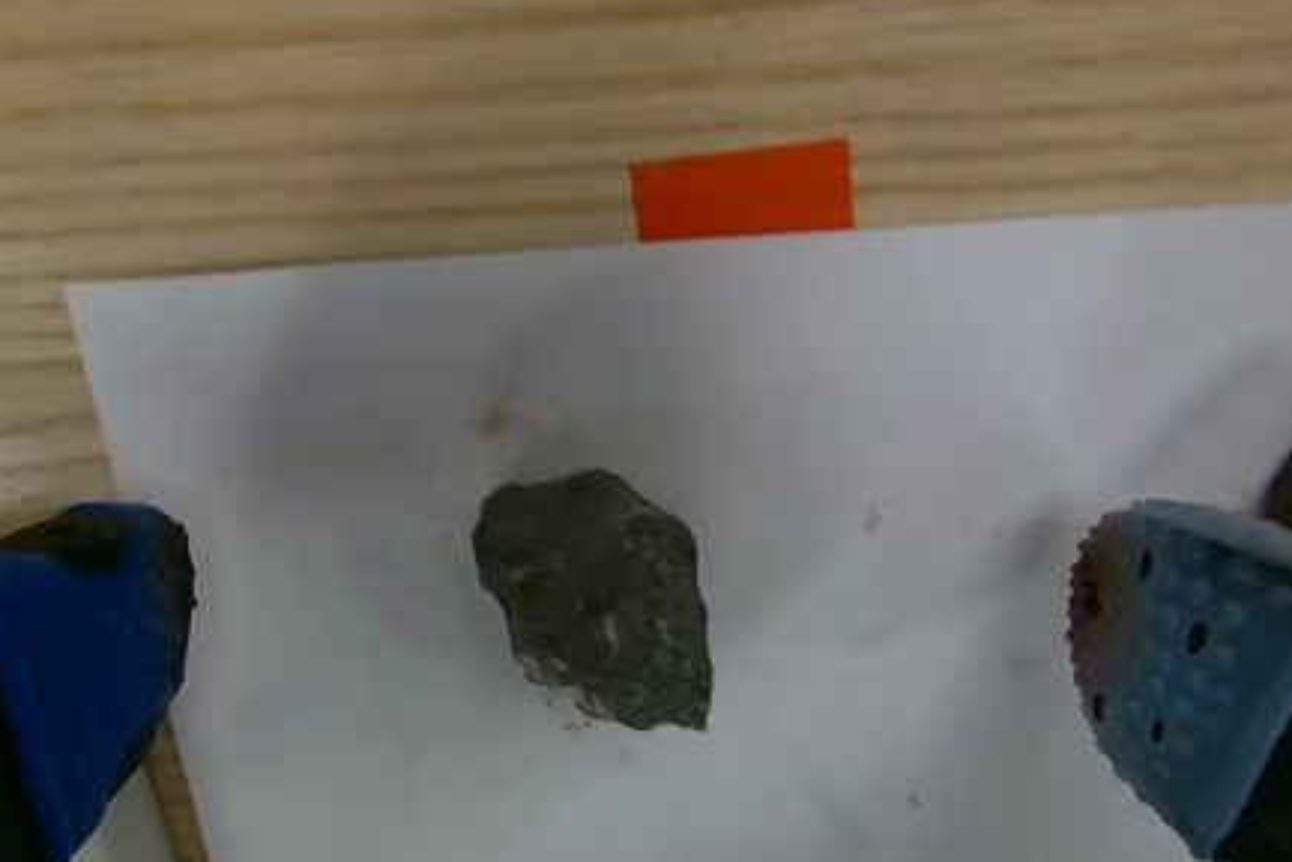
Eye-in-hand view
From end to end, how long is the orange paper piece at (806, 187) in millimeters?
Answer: 20
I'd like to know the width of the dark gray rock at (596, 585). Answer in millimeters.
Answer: 18
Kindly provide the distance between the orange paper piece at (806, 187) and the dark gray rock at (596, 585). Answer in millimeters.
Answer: 42
